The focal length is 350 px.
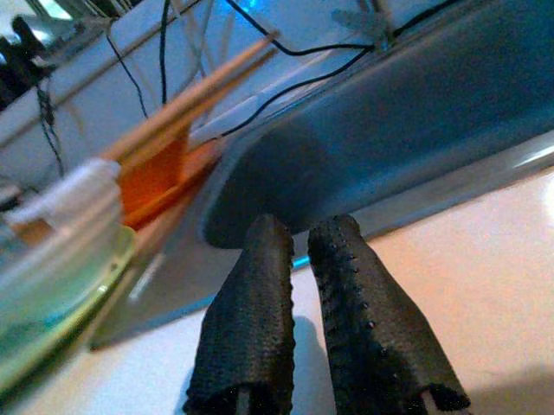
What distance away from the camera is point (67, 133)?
0.63 metres

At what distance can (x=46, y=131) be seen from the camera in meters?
0.63

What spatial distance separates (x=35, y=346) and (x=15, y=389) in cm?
2.4

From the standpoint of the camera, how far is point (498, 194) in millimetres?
122

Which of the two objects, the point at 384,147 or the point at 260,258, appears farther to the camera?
the point at 384,147

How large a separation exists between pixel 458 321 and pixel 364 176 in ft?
1.38

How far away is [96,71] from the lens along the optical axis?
56.3 centimetres

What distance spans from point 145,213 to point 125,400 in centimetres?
25.3

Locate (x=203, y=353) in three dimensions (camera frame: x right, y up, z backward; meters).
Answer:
(-0.013, -0.027, -0.062)

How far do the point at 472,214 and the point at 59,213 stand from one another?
220 millimetres

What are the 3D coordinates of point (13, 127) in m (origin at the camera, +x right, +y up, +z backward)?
(-0.479, 0.136, -0.627)

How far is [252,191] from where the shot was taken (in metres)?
0.41

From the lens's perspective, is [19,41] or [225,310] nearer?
[225,310]

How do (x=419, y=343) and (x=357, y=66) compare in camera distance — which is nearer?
(x=419, y=343)

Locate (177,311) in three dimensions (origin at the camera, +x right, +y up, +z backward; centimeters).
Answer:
(-4.9, -5.5, -17.2)

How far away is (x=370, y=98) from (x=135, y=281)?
373 millimetres

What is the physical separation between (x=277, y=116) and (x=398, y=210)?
38.3cm

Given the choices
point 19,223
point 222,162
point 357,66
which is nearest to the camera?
point 19,223

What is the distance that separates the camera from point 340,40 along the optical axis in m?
0.50

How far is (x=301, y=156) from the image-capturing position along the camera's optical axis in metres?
0.49

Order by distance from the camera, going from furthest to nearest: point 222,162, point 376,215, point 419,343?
point 222,162 → point 376,215 → point 419,343

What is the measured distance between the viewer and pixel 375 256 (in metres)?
0.08

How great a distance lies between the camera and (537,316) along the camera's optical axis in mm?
84
